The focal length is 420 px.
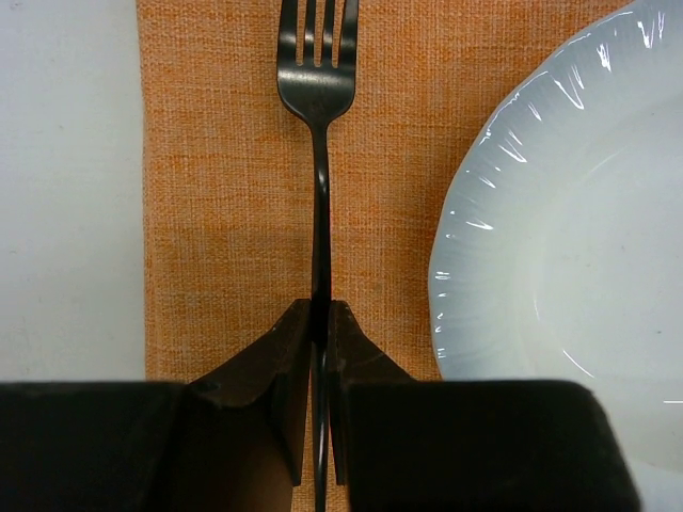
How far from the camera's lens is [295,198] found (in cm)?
16.6

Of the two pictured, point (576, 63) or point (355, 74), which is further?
point (355, 74)

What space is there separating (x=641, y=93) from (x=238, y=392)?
142 mm

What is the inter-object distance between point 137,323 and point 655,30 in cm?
22.1

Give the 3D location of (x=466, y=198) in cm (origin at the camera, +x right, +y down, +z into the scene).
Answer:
(3.9, -2.0, 13.1)

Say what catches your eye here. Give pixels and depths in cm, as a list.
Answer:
- black fork (318, 128): 14.6 cm
- plate (576, 213): 14.4 cm

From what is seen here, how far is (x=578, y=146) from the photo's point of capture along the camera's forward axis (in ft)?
0.434

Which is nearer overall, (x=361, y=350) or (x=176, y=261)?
(x=361, y=350)

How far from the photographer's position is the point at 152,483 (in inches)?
1.19

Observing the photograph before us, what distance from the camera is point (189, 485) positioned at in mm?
38

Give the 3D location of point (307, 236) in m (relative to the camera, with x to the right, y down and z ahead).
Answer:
(-0.015, -0.010, 0.169)

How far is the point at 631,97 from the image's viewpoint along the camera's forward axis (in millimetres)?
127

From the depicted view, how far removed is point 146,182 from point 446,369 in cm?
13.2

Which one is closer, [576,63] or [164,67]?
[576,63]

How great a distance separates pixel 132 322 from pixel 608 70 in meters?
0.208

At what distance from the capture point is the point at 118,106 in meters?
0.180

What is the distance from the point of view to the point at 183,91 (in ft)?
0.521

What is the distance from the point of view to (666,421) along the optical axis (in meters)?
0.156
